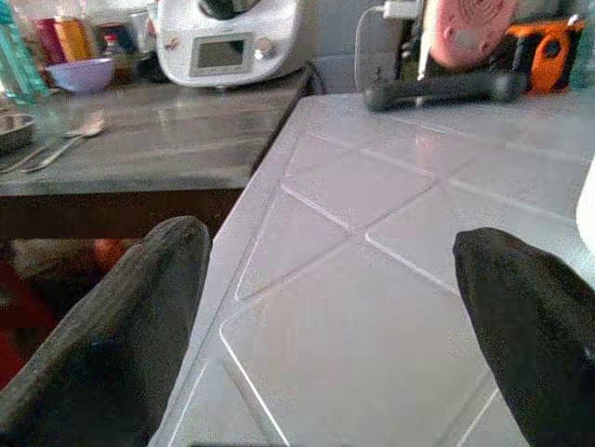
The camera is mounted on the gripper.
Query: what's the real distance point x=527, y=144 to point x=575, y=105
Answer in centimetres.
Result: 16.5 centimetres.
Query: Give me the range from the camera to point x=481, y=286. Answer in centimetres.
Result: 8.9 centimetres.
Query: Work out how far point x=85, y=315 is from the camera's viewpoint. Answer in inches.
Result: 2.4 inches.
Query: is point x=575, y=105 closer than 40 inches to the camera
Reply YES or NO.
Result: YES.
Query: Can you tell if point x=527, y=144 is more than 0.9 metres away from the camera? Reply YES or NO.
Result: NO.
